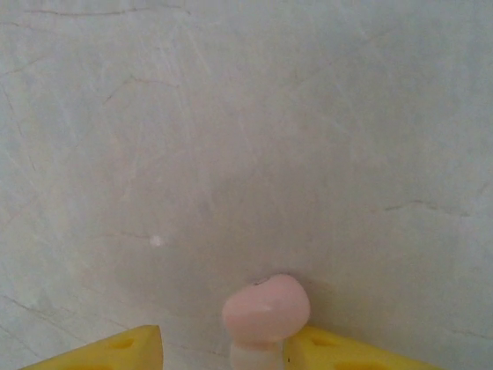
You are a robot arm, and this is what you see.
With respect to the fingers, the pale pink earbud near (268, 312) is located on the right.
